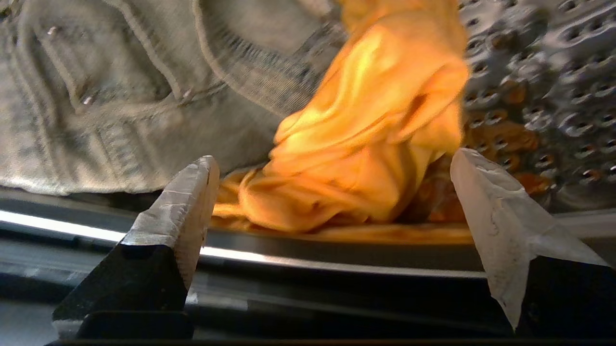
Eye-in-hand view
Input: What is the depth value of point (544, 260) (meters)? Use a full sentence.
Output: The z-distance from the camera to point (544, 260) is 0.068 m.
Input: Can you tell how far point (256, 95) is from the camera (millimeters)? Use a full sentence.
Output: Point (256, 95) has a depth from the camera of 174 mm.
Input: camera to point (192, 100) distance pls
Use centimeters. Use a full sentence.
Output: Seen from the camera, point (192, 100) lies at a depth of 18.4 cm.
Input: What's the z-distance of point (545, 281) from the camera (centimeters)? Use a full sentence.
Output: The z-distance from the camera to point (545, 281) is 6.7 cm.
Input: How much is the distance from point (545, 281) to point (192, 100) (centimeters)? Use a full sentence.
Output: Taking depth into account, point (545, 281) and point (192, 100) are 18.2 cm apart.
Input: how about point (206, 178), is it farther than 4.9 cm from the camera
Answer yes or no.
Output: Yes.
